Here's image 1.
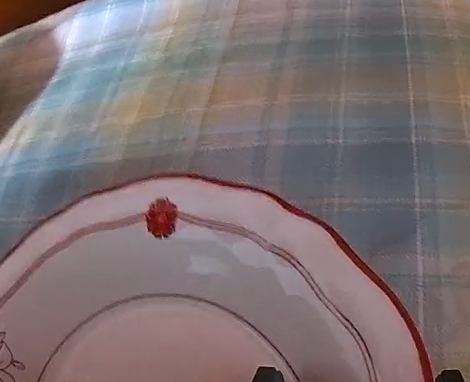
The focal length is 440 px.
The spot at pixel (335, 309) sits 4.1 inches from the camera.
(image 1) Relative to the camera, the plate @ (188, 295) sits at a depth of 5.4 inches.
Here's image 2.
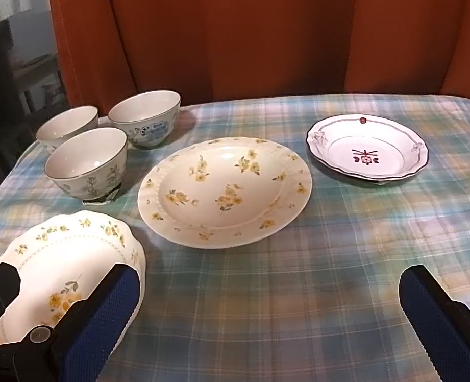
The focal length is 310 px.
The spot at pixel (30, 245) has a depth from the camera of 13.1 inches.
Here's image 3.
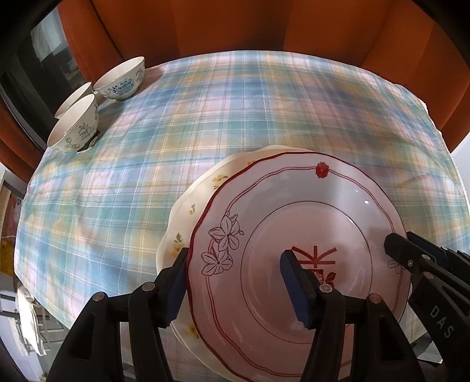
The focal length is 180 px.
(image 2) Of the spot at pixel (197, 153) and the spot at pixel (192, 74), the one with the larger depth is the spot at pixel (192, 74).
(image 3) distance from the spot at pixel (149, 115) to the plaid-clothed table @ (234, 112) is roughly 5.7 inches
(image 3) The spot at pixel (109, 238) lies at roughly 6.7 inches from the camera.
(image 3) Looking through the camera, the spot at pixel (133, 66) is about 10.2 inches away.
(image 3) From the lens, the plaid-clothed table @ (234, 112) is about 9.2 inches away.
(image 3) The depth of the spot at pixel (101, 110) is 11.1 inches.
